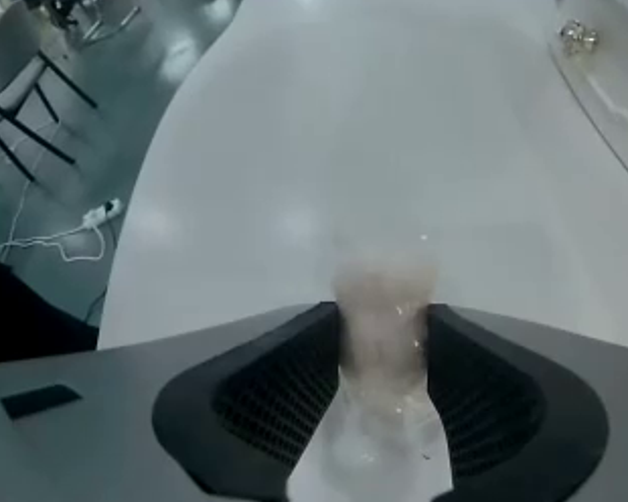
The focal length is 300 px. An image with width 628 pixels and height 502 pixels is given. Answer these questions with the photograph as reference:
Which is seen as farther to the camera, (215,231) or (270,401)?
(215,231)

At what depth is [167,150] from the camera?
20.3 centimetres

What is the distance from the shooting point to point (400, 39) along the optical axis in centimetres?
19.7

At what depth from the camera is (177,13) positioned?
1.97 m

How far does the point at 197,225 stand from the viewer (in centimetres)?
17.5

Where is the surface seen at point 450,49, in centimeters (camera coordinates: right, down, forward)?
(10.1, -15.1, 18.1)

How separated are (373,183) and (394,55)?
0.12 metres

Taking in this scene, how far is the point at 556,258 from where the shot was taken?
120mm

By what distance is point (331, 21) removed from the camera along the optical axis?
0.22 m

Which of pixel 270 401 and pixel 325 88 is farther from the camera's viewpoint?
pixel 325 88

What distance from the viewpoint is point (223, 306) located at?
0.15 m

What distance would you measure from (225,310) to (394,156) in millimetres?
117

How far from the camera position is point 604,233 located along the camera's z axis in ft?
0.37

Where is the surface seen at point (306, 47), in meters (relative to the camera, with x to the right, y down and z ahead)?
(-0.013, -0.162, 0.215)

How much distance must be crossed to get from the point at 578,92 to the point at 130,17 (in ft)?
11.07

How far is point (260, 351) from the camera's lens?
87mm

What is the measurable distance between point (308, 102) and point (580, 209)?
18.0 cm

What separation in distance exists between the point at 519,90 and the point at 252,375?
0.22 meters

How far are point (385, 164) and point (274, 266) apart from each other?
0.259 feet

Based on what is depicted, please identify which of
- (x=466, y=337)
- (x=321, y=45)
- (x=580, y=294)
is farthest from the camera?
(x=321, y=45)

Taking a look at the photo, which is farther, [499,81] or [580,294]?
[499,81]

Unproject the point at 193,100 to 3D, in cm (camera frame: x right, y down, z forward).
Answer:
(-9.9, -11.0, 21.8)

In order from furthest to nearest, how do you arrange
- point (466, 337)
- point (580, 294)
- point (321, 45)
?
point (321, 45) → point (580, 294) → point (466, 337)
